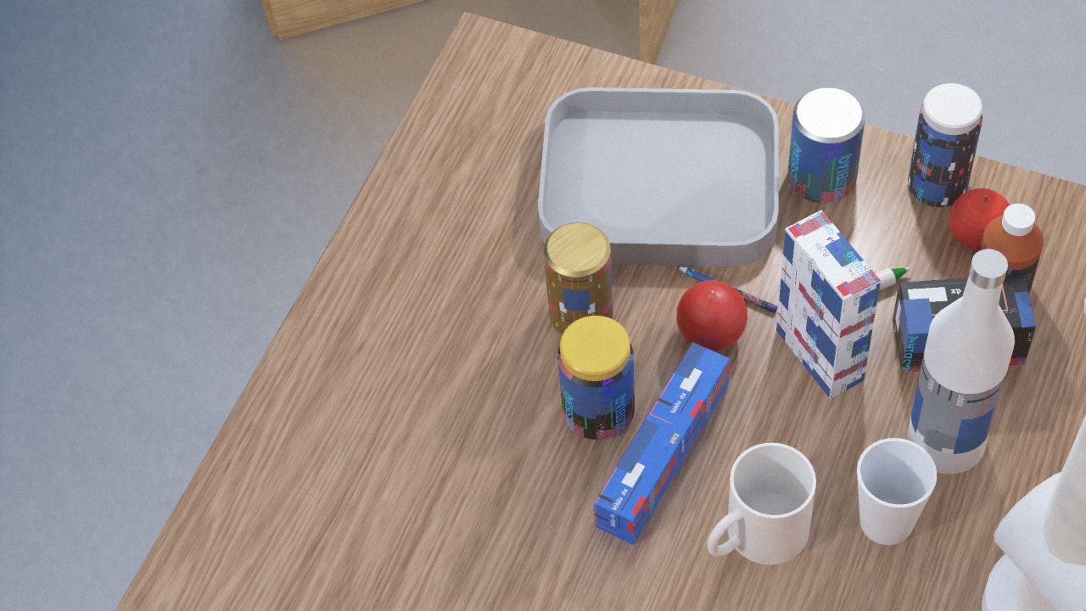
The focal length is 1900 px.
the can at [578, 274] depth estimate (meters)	1.8
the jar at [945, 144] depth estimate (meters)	1.9
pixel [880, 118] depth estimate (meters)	3.1
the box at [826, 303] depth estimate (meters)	1.8
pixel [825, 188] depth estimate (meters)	2.0
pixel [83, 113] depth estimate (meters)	3.2
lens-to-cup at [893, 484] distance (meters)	1.8
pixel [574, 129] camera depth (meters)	2.1
